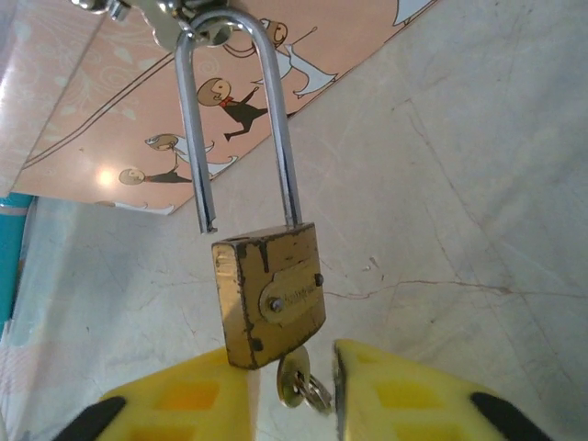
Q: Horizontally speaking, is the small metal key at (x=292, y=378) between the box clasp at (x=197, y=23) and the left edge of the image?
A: No.
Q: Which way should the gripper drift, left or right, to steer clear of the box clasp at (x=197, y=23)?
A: Right.
